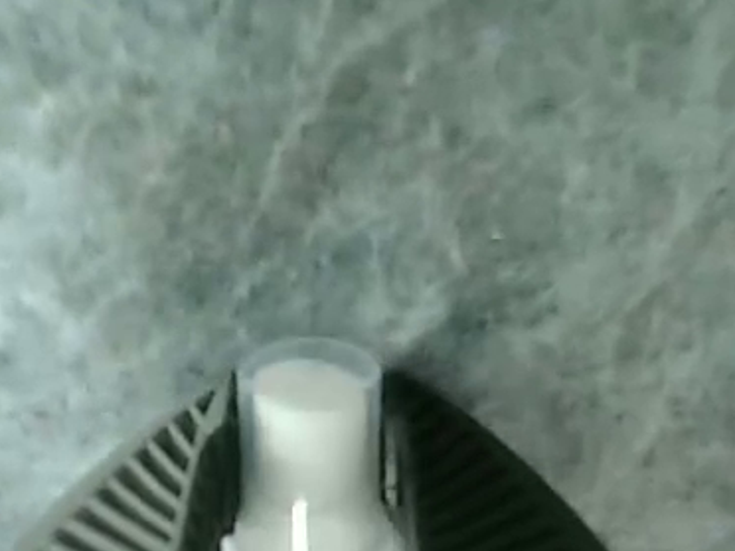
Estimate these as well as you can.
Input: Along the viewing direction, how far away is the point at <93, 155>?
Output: 10.1 cm
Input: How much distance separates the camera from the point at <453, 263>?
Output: 10.7 cm
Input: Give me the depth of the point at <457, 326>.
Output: 11.1 cm
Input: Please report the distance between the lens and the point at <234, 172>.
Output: 10.2 cm
